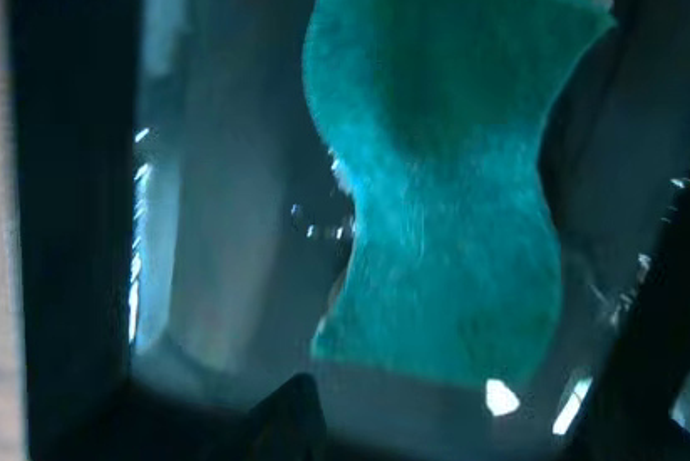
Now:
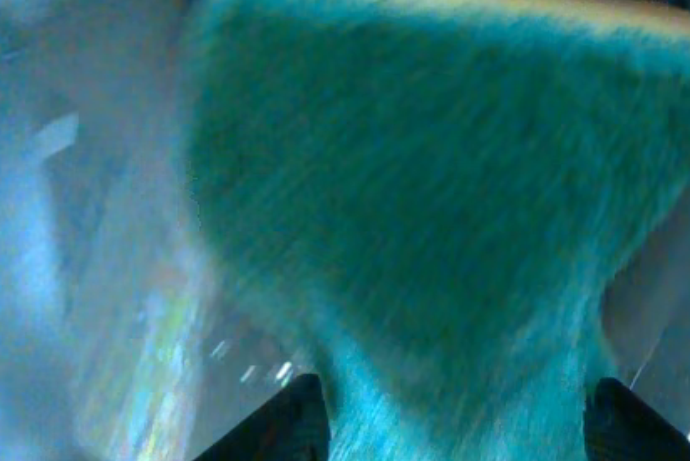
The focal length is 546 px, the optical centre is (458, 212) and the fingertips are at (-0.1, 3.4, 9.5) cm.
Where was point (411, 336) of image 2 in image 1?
[419, 145]
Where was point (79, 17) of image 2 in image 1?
out of view
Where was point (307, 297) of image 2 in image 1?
[364, 123]
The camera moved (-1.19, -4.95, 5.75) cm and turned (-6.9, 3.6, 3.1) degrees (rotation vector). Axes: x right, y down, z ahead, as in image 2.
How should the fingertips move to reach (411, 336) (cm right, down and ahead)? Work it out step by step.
Same point in image 1: (419, 145)
Lens distortion: small
Without the rotation = (419, 145) rotated by (6.9, -3.6, -3.1) degrees = (378, 79)
Disparity in y = 79 - 336 = -257 px
Pixels from centre = 79 - 212 = -133 px
Depth = (focal length * move down - pixels from centre * move ahead) / disparity = (546 * (-4.95) - (-133) * 5.75) / (-257) = (-2702.7 - (-764.75)) / (-257) = -1937.95 / (-257) = 7.5 cm
Right of the camera = (x - centre x) * depth / focal length = (411 - 458) * 7.5 / 546 = -0.6 cm
Down from the camera = (y - centre y) * depth / focal length = (336 - 212) * 7.5 / 546 = 1.7 cm
Offset = (right, down, depth) - fingertips = (-0.6, 1.7, 7.5) - (-0.1, 3.4, 9.5) = (-0.5, -1.7, -2.0) cm
Between the fingers? no
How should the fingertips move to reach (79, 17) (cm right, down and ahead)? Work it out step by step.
Same point in image 1: out of view, so can't triangulate
Depth: about 8.6 cm
Right of the camera = (x - centre x) * depth / focal length = (79 - 458) * 8.6 / 546 = -6.0 cm
Down from the camera = (y - centre y) * depth / focal length = (17 - 212) * 8.6 / 546 = -3.1 cm
Offset = (right, down, depth) - fingertips = (-6.0, -3.1, 8.6) - (-0.1, 3.4, 9.5) = (-5.9, -6.5, -0.9) cm
Between the fingers? no
